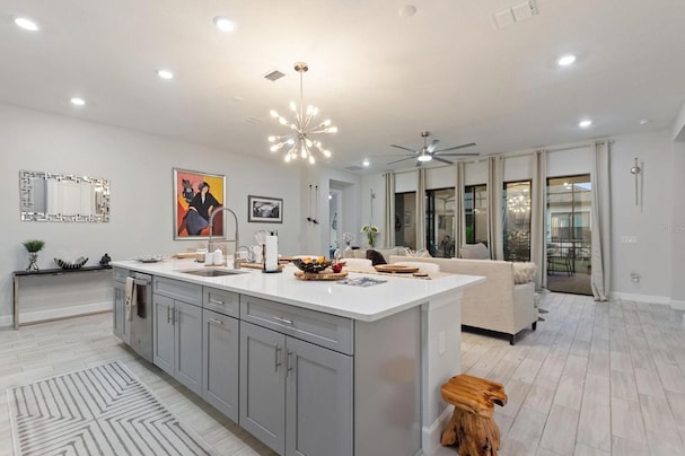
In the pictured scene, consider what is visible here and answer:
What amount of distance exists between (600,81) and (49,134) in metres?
7.07

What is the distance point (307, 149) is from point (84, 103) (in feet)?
9.89

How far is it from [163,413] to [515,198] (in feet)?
23.6

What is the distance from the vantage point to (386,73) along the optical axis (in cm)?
338

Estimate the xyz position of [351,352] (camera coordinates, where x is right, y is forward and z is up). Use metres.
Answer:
(0.04, 1.36, -0.53)

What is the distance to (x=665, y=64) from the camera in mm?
3237

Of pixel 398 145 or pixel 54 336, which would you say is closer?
pixel 54 336

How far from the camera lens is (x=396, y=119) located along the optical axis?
477 centimetres

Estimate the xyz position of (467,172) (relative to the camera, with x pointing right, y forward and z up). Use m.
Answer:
(2.95, 7.58, 1.32)

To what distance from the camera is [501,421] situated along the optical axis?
2134mm

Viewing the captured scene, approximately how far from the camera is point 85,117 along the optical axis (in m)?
4.68

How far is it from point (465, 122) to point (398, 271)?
134 inches

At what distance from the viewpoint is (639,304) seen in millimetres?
5425

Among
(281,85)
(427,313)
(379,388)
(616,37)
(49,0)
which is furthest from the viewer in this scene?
(281,85)

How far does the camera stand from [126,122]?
4.85 m

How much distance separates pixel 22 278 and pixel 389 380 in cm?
519

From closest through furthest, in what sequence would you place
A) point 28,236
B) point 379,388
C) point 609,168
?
point 379,388
point 28,236
point 609,168

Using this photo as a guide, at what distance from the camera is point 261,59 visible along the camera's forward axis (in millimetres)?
3071

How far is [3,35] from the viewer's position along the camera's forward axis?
271 centimetres

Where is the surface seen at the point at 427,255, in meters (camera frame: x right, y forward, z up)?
(1.31, 4.97, -0.43)

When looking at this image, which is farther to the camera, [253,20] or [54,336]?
[54,336]

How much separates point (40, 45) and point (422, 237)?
7387 millimetres
